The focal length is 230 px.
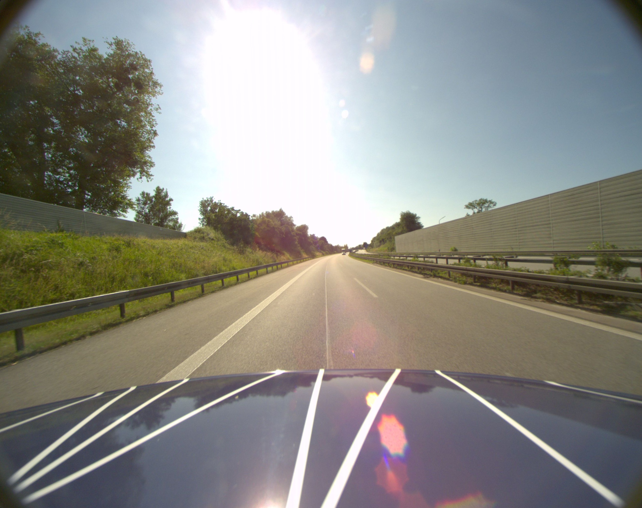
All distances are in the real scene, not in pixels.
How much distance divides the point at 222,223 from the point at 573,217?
128 feet

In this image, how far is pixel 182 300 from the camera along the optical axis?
9315 mm

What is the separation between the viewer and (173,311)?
706 centimetres

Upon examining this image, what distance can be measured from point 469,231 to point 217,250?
36634 millimetres

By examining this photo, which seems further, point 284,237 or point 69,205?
point 284,237

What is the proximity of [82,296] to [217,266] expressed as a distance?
10.8m

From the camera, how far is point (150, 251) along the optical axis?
14.2m

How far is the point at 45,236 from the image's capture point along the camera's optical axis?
35.1 ft

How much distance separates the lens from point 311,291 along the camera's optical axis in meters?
9.77

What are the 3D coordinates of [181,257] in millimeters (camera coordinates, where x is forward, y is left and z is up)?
(15905, 9910, -78)

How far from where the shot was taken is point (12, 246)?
8198 mm

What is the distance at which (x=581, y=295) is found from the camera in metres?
5.24

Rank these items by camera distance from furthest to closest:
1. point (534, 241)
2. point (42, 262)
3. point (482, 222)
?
point (482, 222) > point (534, 241) > point (42, 262)

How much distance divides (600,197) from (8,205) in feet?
123

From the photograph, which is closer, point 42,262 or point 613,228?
point 42,262

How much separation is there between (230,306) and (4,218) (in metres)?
11.6

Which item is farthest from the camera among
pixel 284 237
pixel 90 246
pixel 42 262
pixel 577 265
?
pixel 284 237

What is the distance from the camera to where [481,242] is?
33.2m

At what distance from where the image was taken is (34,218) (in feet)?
36.1

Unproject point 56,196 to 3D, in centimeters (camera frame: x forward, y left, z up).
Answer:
(2436, 2867, 652)

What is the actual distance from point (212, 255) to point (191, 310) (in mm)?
15395

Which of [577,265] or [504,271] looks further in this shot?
[504,271]

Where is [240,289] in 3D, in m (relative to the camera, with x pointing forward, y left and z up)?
(11.15, 4.05, -1.62)
